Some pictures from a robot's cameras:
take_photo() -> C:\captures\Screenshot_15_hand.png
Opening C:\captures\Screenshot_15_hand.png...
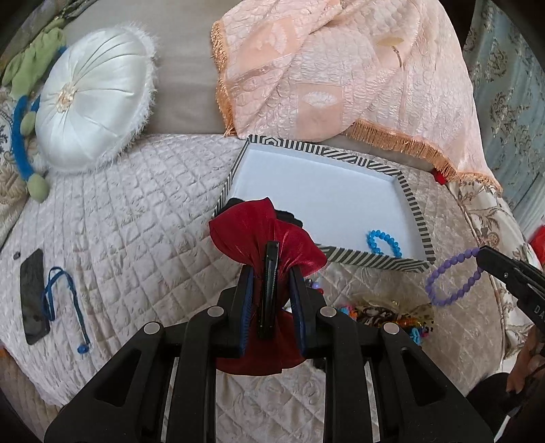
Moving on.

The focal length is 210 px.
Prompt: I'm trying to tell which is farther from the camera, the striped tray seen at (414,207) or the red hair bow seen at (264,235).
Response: The striped tray is deeper.

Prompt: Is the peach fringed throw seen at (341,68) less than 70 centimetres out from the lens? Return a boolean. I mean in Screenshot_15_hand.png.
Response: true

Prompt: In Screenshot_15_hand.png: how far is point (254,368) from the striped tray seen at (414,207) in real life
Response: That's roughly 37.7 centimetres.

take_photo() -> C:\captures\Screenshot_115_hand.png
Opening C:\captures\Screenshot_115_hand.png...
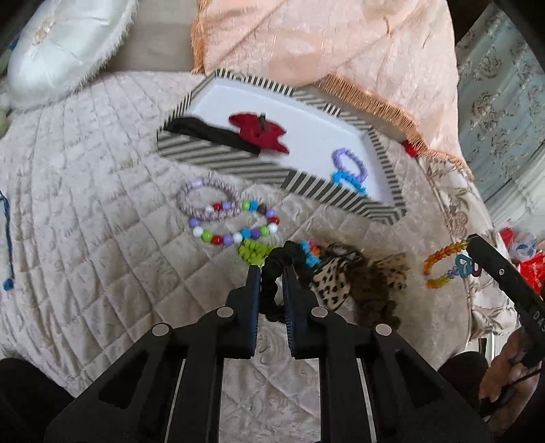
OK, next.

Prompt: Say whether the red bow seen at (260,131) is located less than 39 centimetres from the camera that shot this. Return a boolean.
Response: true

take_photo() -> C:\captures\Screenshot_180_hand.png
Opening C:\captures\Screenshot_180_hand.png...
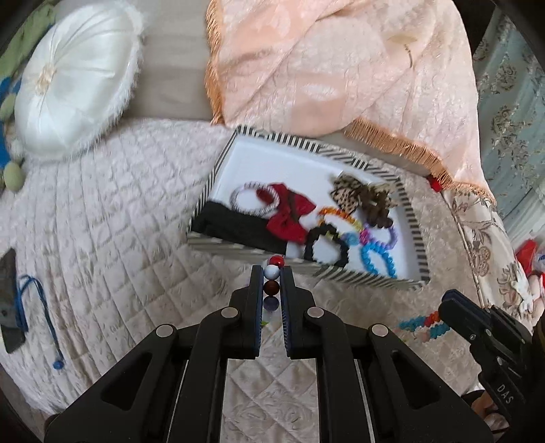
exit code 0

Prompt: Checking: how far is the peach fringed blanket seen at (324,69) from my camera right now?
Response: Its depth is about 31.1 centimetres.

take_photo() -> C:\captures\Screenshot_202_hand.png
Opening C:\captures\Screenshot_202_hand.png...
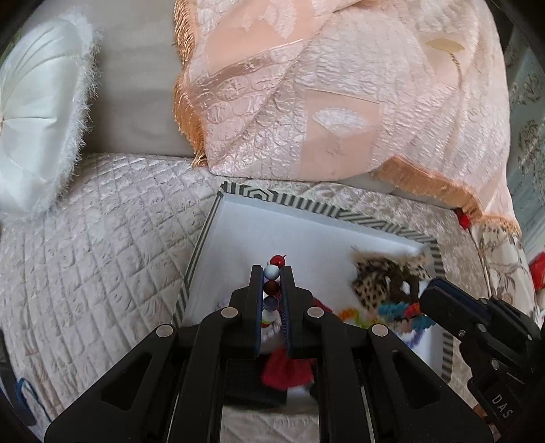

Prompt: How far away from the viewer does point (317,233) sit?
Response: Approximately 26.2 centimetres.

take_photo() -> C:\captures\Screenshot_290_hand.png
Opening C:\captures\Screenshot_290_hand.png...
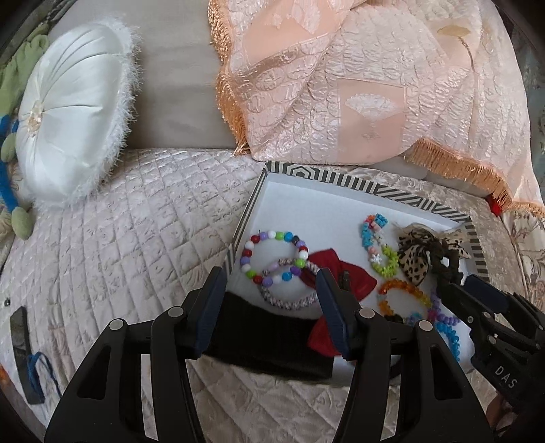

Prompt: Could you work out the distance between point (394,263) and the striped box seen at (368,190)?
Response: Roughly 10.0 centimetres in a straight line.

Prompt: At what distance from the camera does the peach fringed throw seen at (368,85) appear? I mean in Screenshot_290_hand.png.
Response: Roughly 22.2 centimetres from the viewpoint.

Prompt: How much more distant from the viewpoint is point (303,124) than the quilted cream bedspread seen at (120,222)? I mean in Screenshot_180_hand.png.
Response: About 15.7 centimetres further away.

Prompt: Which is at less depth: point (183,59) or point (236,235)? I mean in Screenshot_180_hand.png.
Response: Going with point (236,235).

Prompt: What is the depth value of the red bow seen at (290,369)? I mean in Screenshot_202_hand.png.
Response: Looks like 14.4 centimetres.

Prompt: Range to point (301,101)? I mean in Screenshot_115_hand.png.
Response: It's roughly 34.8 centimetres from the lens.

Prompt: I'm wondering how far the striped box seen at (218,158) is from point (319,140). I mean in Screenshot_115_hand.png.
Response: Looks like 18.9 centimetres.

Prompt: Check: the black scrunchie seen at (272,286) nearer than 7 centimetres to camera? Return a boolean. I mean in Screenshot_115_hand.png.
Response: false

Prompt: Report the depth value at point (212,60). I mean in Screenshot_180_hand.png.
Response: 27.9 centimetres.

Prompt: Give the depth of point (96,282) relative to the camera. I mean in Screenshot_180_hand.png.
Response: About 17.3 centimetres.

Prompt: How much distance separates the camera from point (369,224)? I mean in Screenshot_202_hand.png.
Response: Its depth is about 26.0 centimetres.

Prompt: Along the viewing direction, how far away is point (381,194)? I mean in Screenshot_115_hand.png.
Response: Point (381,194) sits about 30.5 centimetres away.

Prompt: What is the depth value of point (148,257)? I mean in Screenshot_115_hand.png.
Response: I'd estimate 15.1 centimetres.

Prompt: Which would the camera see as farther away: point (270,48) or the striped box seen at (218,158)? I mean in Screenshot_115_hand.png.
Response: The more distant is point (270,48).

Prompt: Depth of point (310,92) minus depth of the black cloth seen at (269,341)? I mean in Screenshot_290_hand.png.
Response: Point (310,92) sits 12.0 centimetres further back.

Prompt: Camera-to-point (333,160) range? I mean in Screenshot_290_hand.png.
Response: 30.0 centimetres, roughly.

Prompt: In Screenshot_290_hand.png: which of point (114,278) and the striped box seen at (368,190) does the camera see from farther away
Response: The more distant is the striped box seen at (368,190).

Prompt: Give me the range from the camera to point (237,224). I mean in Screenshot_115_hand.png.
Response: 19.5 centimetres, roughly.

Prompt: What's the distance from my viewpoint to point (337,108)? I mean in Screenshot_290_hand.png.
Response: Close to 25.5 centimetres.

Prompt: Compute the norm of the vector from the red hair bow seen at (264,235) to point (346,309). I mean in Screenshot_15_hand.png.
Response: Estimated: 15.3 centimetres.

